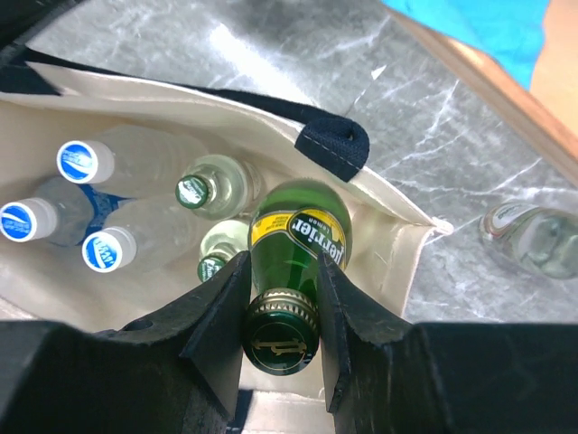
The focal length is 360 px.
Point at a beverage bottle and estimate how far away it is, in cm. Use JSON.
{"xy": [536, 237], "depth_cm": 32.1}
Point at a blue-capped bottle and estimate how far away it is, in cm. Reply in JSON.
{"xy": [151, 231], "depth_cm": 29.7}
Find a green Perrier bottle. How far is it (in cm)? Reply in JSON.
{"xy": [302, 219], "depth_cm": 17.8}
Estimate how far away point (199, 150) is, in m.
0.40
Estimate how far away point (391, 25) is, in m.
0.41
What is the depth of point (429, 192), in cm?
43.2
